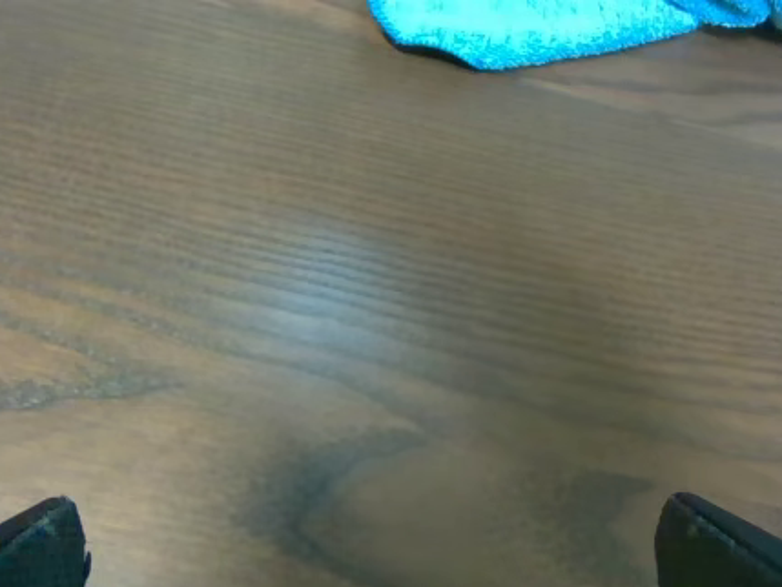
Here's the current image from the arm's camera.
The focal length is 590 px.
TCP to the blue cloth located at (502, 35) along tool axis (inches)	9
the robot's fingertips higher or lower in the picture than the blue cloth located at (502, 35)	lower
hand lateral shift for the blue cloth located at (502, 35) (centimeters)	6 right
